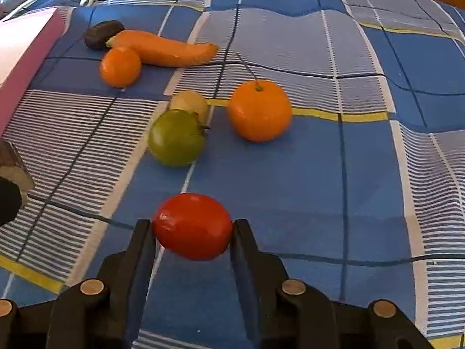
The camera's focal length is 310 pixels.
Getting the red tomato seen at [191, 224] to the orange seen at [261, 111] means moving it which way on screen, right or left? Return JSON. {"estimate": "right"}
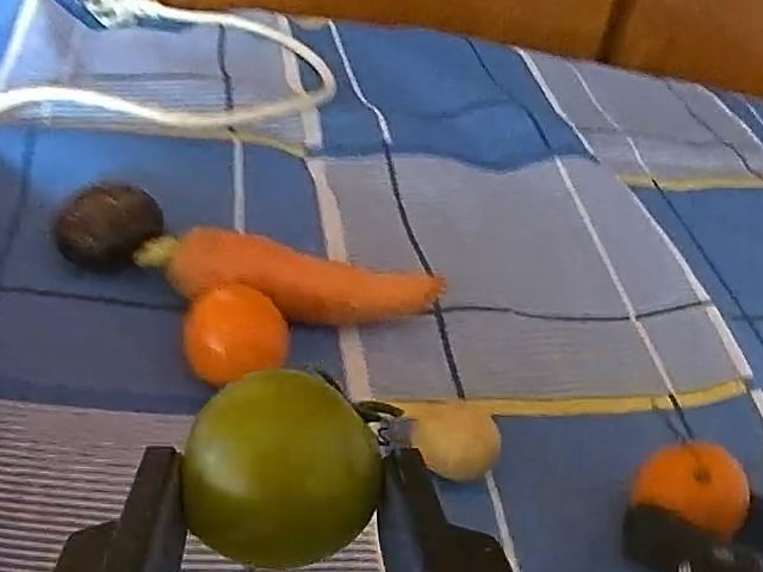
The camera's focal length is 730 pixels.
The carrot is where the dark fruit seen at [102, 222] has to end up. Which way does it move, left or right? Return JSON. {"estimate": "right"}
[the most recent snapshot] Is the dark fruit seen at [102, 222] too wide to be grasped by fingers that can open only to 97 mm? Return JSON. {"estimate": false}
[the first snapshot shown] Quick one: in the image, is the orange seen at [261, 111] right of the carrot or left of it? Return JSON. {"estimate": "right"}
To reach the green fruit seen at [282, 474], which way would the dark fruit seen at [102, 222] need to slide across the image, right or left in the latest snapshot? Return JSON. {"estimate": "right"}
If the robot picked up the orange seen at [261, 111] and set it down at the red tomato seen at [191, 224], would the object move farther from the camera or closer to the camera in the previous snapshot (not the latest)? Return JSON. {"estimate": "closer"}
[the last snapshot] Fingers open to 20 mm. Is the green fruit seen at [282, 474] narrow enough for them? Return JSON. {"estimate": false}
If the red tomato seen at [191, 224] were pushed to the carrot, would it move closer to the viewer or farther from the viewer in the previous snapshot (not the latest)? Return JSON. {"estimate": "farther"}
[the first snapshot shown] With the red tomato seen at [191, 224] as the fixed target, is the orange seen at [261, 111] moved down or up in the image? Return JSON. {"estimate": "down"}
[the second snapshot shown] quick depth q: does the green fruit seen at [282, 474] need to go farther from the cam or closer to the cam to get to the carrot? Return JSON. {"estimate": "farther"}
